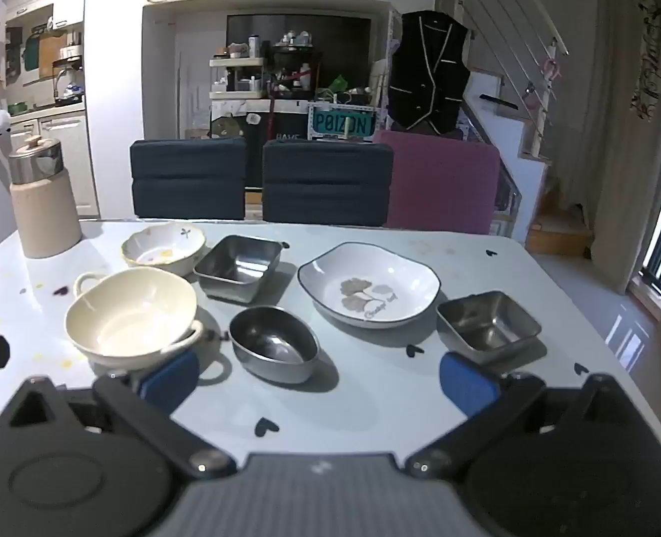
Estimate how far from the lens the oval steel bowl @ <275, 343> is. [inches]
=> That's 18.1 inches.
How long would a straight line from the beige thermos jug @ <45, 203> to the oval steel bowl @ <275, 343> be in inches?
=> Roughly 21.7 inches.
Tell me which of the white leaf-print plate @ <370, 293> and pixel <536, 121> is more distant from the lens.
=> The farther one is pixel <536, 121>.
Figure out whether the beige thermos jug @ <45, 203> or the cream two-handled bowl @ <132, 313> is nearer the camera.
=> The cream two-handled bowl sits closer.
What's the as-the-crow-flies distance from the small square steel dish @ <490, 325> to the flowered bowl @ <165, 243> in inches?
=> I get 23.2 inches.
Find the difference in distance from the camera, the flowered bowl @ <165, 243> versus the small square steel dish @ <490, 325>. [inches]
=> By about 5.2 inches.
